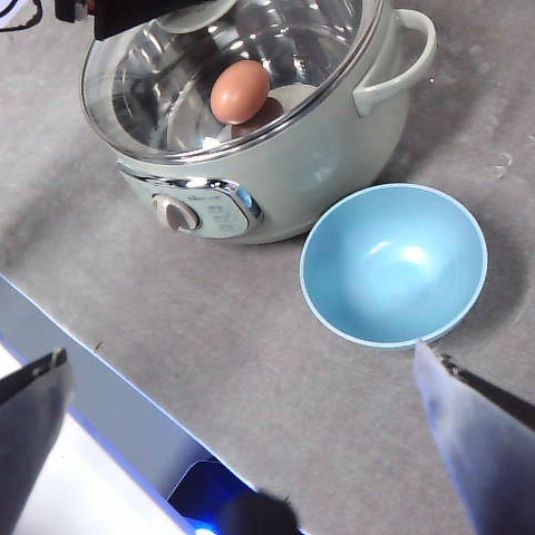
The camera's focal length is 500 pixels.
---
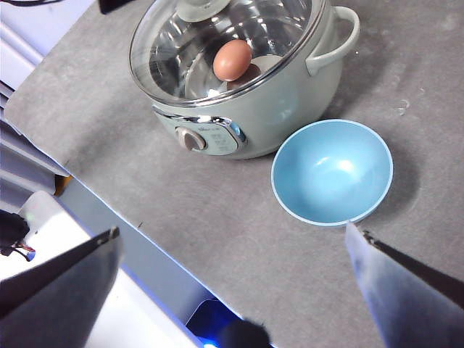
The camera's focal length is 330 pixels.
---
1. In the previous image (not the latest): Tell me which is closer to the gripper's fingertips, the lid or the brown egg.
the brown egg
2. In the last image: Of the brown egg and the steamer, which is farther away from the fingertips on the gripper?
the brown egg
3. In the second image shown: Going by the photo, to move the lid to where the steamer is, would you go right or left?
right
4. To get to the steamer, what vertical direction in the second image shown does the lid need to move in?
down
